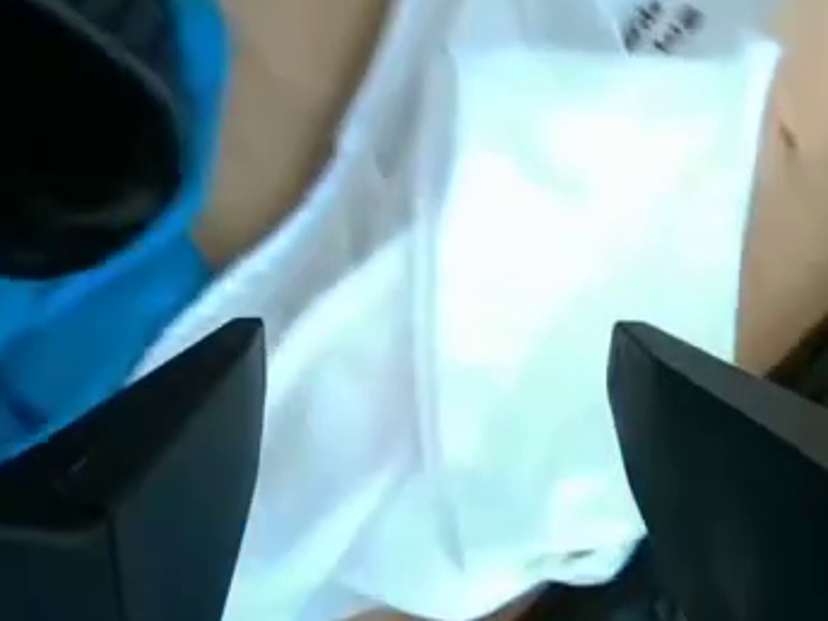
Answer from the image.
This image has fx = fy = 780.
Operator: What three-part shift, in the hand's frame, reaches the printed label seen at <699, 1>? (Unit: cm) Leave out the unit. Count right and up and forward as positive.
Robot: (+9.2, +3.5, +16.3)
